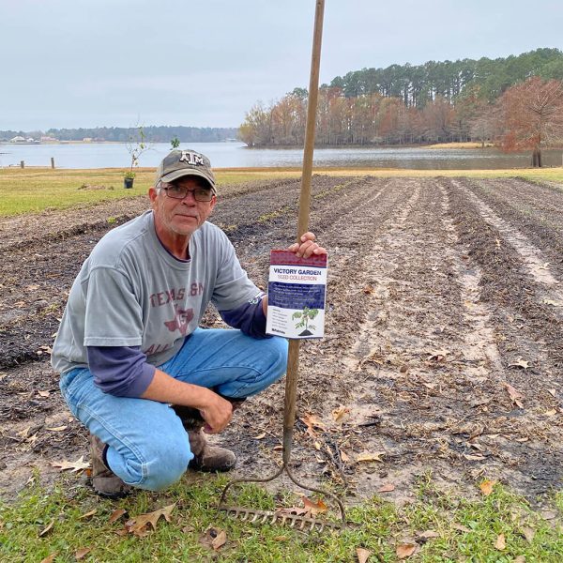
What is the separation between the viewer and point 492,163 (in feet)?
144

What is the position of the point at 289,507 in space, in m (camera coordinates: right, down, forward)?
(0.04, 1.14, 2.77)

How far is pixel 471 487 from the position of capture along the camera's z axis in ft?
9.55

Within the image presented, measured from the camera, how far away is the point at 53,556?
2.42 metres

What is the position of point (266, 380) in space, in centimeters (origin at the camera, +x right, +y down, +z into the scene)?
(-9, 56, 308)

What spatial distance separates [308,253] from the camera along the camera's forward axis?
8.58ft

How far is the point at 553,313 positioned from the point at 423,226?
6061mm

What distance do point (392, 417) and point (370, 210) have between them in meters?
11.0

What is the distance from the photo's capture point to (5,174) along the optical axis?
115 feet

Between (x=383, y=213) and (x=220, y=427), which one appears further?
(x=383, y=213)

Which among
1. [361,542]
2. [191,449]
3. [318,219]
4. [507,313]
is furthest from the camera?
[318,219]

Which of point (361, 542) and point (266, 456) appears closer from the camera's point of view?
point (361, 542)

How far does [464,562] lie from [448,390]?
173cm

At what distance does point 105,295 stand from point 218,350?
0.86 m

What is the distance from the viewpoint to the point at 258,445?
338 centimetres

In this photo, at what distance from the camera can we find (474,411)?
3.71 metres

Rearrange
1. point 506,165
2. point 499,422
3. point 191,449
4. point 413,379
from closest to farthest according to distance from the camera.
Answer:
1. point 191,449
2. point 499,422
3. point 413,379
4. point 506,165

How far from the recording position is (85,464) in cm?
310

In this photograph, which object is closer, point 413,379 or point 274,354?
point 274,354

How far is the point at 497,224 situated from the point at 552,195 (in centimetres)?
745

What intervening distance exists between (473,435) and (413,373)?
0.95 m

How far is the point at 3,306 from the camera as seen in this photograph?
19.8ft

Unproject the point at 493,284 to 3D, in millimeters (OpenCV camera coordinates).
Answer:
(2594, 40, 6711)
